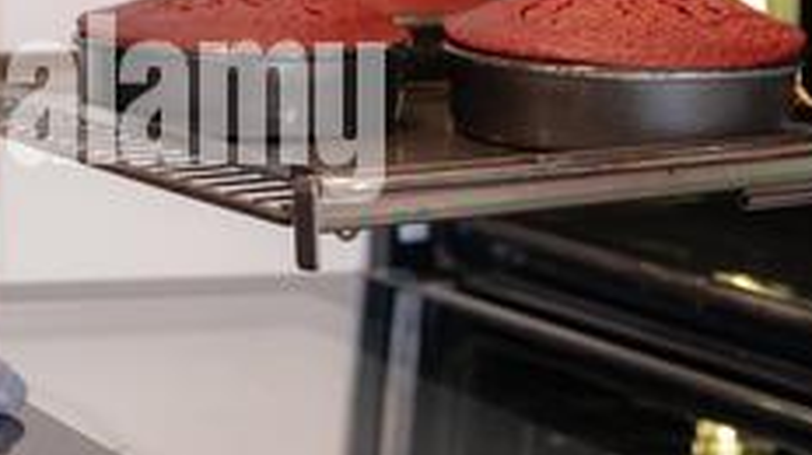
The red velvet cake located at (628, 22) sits 1.9 m from the camera.
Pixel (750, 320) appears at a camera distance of 2.1 m.
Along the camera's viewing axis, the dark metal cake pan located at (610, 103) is 1.9 m out.
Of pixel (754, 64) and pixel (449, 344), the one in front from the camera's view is pixel (754, 64).
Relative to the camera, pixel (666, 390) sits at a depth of 2.1 m.
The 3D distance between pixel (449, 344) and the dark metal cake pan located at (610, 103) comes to 0.4 m.
